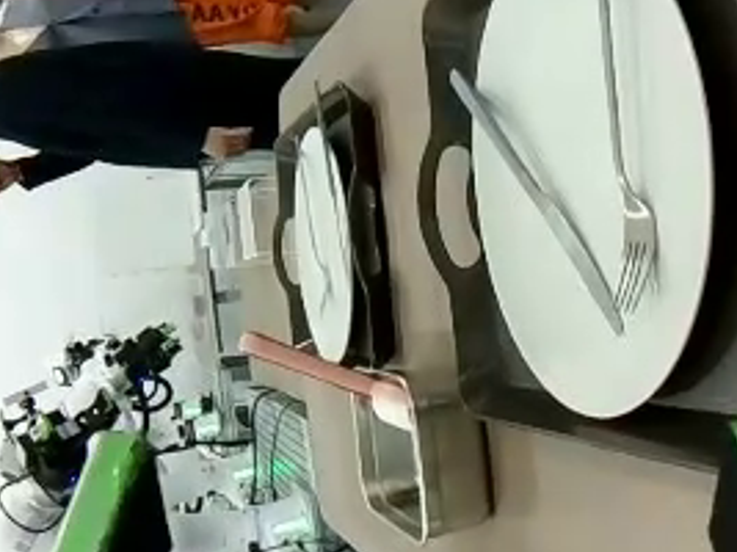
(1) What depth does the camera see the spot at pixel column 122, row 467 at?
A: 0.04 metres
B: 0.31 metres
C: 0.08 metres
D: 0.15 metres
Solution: D
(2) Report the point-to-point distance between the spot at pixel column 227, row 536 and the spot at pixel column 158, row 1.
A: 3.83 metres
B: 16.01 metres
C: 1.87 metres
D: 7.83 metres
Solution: C
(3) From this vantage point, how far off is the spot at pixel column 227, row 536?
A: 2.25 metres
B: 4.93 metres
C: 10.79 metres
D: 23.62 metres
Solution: A
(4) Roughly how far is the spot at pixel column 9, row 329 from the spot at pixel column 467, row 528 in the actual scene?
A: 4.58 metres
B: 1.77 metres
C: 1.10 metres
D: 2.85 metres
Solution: A
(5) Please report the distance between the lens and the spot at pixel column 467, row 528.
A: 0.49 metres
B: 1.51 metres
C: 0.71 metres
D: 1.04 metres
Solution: C
